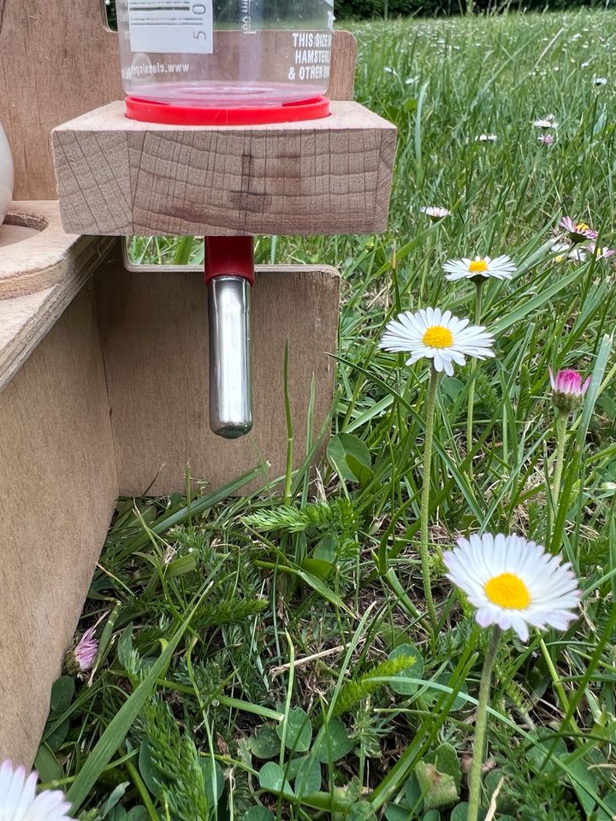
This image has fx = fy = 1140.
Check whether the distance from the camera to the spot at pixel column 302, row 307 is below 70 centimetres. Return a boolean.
True
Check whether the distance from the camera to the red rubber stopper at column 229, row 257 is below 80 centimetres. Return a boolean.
True
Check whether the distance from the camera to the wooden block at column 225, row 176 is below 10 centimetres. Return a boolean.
False
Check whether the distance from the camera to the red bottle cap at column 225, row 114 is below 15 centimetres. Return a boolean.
False
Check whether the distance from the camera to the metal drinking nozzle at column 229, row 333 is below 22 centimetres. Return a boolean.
False
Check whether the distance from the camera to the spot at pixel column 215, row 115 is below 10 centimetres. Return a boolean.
False
